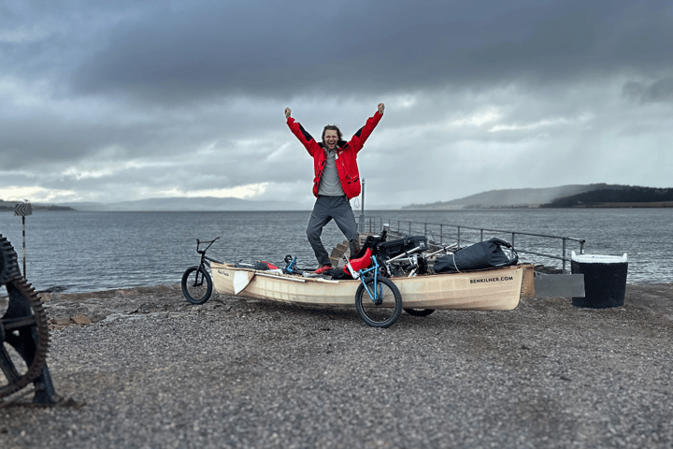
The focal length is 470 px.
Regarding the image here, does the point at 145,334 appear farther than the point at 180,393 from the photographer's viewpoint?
Yes

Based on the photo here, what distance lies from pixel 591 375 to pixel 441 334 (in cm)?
198

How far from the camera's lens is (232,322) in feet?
23.6

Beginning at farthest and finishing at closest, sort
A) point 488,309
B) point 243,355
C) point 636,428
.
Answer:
point 488,309
point 243,355
point 636,428

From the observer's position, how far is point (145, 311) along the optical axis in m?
8.62

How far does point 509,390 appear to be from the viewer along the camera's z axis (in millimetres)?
4273

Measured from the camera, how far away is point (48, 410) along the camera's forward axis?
3781 mm

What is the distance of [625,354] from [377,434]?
369 cm

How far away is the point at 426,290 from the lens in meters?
6.42

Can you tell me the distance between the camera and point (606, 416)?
12.2 feet

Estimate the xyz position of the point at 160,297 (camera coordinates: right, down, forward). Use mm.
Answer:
(-3942, 1642, 10500)

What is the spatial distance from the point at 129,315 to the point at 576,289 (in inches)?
294

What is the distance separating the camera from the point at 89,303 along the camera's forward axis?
10164mm

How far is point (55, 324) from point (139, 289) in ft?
19.1

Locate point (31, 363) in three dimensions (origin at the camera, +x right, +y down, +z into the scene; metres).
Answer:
(-2.50, 1.14, 3.84)

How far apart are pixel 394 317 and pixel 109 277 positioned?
21.0 meters

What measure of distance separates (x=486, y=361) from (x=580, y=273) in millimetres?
3888

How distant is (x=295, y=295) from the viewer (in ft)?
24.1

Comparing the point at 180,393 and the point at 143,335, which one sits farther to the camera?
the point at 143,335

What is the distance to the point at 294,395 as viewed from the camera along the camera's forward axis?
416cm

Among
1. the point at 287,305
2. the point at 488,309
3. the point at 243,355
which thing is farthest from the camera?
the point at 287,305

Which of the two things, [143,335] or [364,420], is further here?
[143,335]

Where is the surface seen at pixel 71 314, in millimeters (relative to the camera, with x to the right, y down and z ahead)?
(-4923, 1676, 8719)
